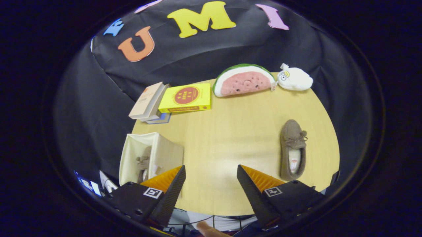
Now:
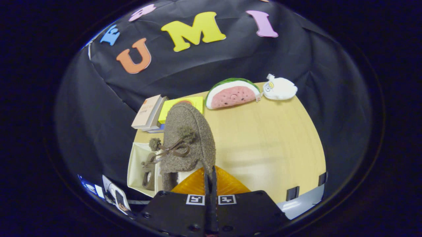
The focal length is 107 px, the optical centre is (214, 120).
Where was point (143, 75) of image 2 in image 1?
[145, 62]
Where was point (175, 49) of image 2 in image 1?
[181, 35]
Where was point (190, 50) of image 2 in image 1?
[197, 37]
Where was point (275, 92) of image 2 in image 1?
[291, 81]
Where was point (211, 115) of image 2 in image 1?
[220, 103]
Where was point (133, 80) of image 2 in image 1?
[133, 69]
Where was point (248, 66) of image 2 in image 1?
[259, 55]
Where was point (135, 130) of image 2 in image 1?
[134, 121]
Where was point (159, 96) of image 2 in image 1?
[160, 83]
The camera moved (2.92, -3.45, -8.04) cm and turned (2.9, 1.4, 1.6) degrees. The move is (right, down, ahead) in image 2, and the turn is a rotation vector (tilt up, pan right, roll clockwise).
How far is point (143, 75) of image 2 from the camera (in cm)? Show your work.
Same point in image 1: (145, 62)
Lens distortion: too large to triangulate
Depth ≈ 65.4 cm
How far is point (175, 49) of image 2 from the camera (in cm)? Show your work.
Same point in image 1: (181, 35)
Lens distortion: too large to triangulate
Depth ≈ 52.8 cm
